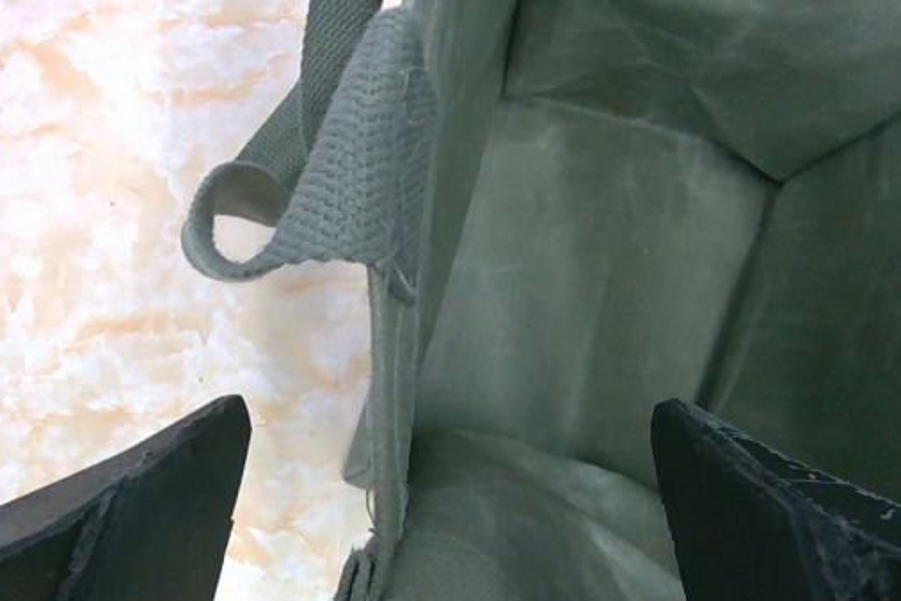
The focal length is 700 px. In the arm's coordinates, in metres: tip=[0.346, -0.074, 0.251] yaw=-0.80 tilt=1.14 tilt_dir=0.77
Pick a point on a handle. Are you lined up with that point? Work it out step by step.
Handle: at (322, 168)
Going straight down, the gripper lands at: (457, 477)
Offset right in the picture ≈ -0.017 m
Offset up in the picture ≈ 0.025 m
Picture right, in the arm's axes = (cos(yaw), sin(yaw)) = (cos(-0.80), sin(-0.80)) = (0.697, -0.717)
Picture up, in the arm's axes = (-sin(yaw), cos(yaw)) = (0.717, 0.697)
Move = offset right × picture right + offset up × picture up = -0.017 × (0.697, -0.717) + 0.025 × (0.717, 0.697) = (0.006, 0.030) m
Goal = tip + move = (0.346, -0.074) + (0.006, 0.030) = (0.352, -0.044) m
Distance to move = √(0.006² + 0.030²) = 0.031 m
Lined up (within 0.02 m)? 0.031 ≥ 0.02, so no
